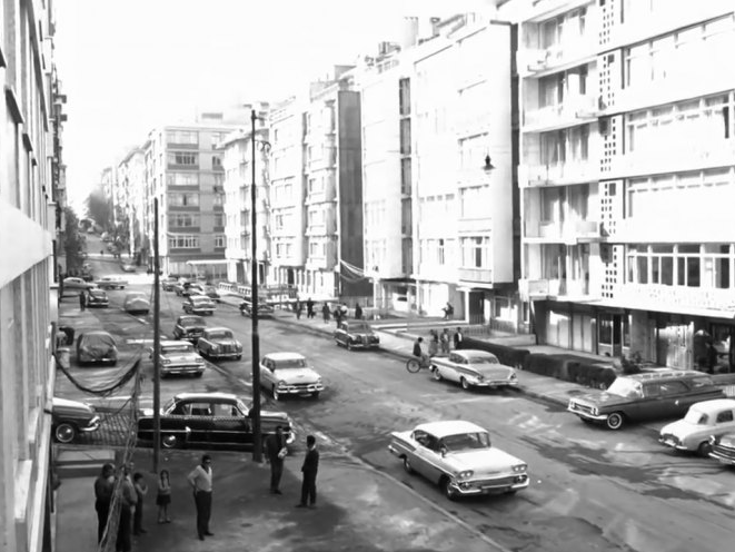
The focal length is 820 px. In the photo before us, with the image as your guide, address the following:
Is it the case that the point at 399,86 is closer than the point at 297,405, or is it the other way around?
the point at 297,405

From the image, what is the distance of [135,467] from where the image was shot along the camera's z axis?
20113 mm

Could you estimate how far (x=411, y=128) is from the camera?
2251 inches

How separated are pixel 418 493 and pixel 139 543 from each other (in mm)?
6141

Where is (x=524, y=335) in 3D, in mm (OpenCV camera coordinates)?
(8621, 3271, 45252)

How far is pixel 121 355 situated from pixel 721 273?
2735 centimetres

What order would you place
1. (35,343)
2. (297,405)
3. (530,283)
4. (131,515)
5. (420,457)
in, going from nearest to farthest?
(35,343), (131,515), (420,457), (297,405), (530,283)

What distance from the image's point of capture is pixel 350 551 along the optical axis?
48.0 feet

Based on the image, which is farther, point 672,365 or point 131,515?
point 672,365

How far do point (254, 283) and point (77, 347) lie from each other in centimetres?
1868

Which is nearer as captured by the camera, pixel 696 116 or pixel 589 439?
pixel 589 439

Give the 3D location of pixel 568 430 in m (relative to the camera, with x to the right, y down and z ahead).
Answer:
(5.95, 4.55, 24.31)

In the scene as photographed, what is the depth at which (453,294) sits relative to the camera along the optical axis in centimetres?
5432

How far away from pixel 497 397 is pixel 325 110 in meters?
47.7

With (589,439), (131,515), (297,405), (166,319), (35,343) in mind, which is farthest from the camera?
(166,319)

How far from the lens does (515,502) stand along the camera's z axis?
17.3m

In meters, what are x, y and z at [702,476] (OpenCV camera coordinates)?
(7.75, 4.65, 19.05)

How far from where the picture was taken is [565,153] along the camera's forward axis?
136 feet

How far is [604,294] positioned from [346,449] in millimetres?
19521

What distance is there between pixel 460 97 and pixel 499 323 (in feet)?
44.5

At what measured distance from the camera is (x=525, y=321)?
45.9 metres

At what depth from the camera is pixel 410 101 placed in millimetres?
57834

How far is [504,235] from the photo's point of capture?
45693 mm
